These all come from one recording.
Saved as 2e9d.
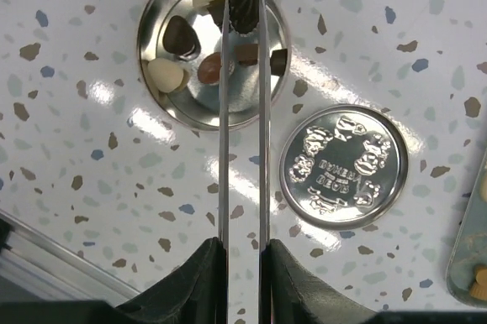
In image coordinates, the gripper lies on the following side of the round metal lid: left.
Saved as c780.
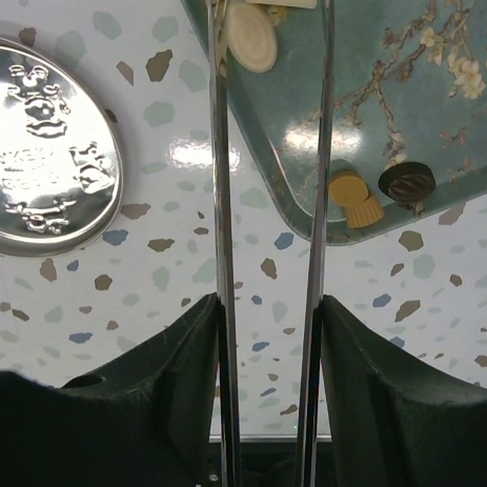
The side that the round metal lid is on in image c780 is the left.
